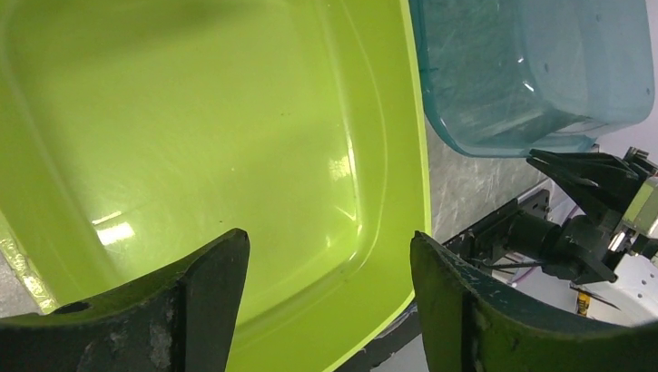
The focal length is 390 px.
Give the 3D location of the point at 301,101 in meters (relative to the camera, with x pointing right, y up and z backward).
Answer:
(-0.023, 0.074, -0.346)

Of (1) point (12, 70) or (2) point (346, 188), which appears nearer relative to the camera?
(1) point (12, 70)

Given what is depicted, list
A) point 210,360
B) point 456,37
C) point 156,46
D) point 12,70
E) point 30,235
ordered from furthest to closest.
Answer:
point 456,37, point 156,46, point 12,70, point 30,235, point 210,360

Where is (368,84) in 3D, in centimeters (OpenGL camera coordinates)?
(3.5, 8.9, -34.6)

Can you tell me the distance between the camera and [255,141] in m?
0.334

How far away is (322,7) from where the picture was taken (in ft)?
1.087

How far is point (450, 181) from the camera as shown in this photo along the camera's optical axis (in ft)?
1.631

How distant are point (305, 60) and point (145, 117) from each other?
137 mm

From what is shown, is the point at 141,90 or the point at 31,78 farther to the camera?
the point at 141,90

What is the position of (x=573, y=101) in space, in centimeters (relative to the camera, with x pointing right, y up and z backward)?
(31.9, 11.1, -49.7)

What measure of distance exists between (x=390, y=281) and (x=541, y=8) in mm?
413

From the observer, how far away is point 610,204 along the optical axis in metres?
0.345

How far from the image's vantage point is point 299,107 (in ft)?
1.138

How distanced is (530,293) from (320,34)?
2.060 feet

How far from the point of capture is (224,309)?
121 millimetres

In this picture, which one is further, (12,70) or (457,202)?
(457,202)

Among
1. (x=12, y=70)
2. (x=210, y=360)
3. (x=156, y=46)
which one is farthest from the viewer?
(x=156, y=46)

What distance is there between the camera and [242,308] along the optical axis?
0.365 meters

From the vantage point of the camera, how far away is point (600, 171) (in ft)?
1.175

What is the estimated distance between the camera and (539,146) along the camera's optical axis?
51.4 cm

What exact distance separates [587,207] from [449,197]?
0.167m

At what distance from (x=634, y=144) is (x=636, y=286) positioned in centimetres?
32.8

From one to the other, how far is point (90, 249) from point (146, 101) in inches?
4.47
